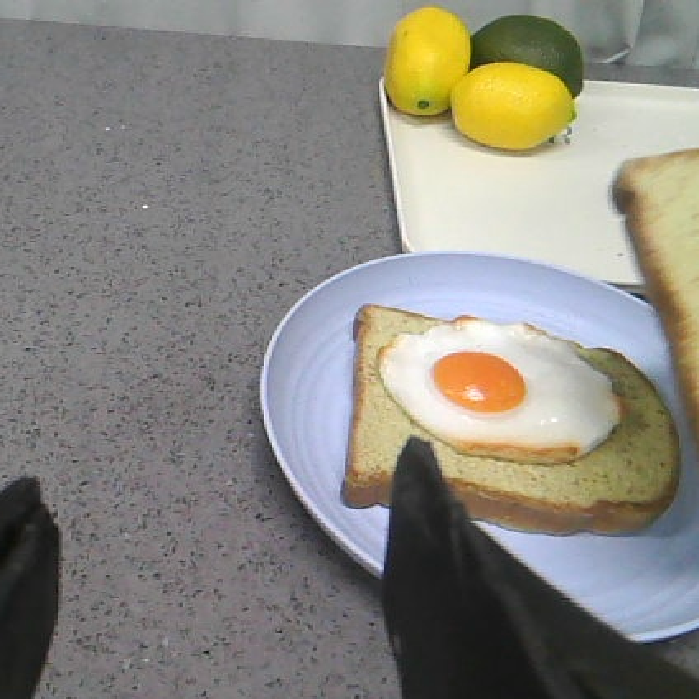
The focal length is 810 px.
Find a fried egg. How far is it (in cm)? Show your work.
Location: (503, 391)
Opposite edges: (379, 372), (619, 406)
Apparent size = sqrt((619 - 379)^2 + (406 - 372)^2) = 242 px
Physical size ≈ 10.4 cm
Distance = focal length * physical size / apparent size = 810 * 10.4 / 242 = 34.8 cm
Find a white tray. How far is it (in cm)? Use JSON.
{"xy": [539, 205], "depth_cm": 53.5}
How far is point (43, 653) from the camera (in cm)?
10.8
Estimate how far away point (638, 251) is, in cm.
27.5
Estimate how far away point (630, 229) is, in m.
0.281
